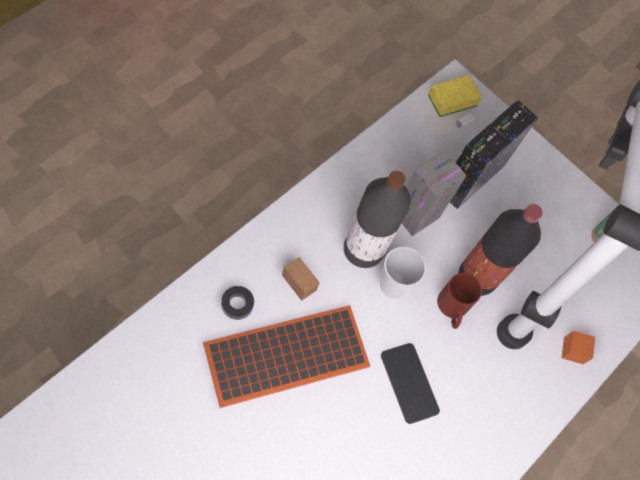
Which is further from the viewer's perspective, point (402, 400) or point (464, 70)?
point (464, 70)

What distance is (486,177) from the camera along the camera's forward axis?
5.536 feet

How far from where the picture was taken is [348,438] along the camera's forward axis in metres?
1.487

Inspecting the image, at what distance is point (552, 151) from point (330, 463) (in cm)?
88.1

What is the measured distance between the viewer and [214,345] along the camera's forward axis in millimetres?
1507

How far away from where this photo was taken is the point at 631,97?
4.431 feet

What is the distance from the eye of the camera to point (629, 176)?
1232 mm

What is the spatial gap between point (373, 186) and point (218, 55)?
1316 millimetres

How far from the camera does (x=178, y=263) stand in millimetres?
2251

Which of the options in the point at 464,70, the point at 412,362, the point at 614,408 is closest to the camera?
the point at 412,362

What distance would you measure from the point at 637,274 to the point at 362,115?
1.103 metres

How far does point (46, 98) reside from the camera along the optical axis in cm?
241.1

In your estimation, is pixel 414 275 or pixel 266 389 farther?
pixel 414 275

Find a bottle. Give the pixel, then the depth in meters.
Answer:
(503,247), 1.442 meters

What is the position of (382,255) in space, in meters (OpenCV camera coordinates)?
(0.127, 0.031, 1.600)

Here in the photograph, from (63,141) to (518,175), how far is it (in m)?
1.354

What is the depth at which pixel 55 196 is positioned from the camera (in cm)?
228.4

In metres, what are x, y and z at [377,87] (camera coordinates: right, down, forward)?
(0.189, -0.502, 2.596)
